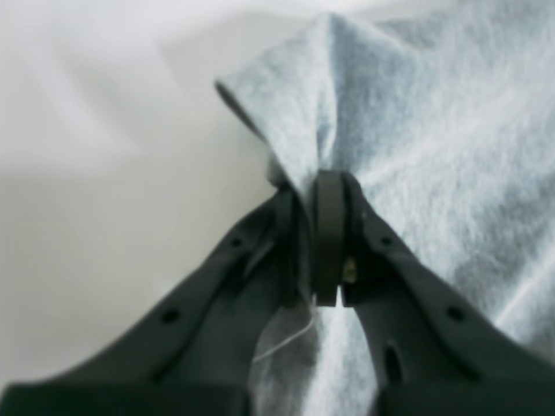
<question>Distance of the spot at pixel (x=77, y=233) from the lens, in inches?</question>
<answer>5.2 in.</answer>
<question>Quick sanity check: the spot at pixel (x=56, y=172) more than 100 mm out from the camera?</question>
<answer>Yes.</answer>
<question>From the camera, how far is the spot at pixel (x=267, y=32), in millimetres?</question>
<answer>132 mm.</answer>
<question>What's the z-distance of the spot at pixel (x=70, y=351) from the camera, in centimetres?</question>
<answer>13.2 cm.</answer>
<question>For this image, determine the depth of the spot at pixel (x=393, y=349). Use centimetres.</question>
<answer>7.2 cm.</answer>
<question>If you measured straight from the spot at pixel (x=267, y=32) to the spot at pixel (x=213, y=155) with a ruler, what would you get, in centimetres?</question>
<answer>5.6 cm.</answer>
